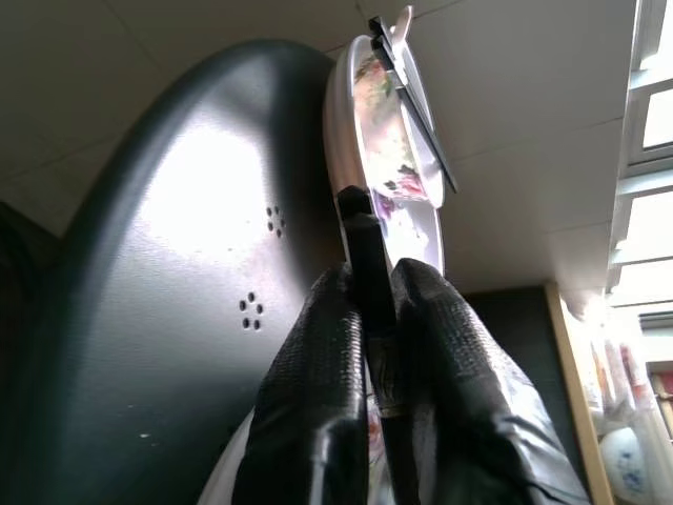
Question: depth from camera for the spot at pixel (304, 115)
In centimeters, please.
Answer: In this image, the depth of the spot at pixel (304, 115) is roughly 23.9 centimeters.

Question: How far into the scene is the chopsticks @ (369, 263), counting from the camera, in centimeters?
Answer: The chopsticks @ (369, 263) appears at a camera distance of 8.0 centimeters.

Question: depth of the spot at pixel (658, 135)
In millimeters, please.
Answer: The camera is separated from the spot at pixel (658, 135) by 599 millimeters.

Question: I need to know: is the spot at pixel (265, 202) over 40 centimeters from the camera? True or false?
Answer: false

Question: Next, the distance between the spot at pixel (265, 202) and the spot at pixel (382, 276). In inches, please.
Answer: The segment joining the spot at pixel (265, 202) and the spot at pixel (382, 276) has a length of 4.6 inches.

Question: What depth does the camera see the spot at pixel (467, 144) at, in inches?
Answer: The spot at pixel (467, 144) is at a depth of 20.6 inches.

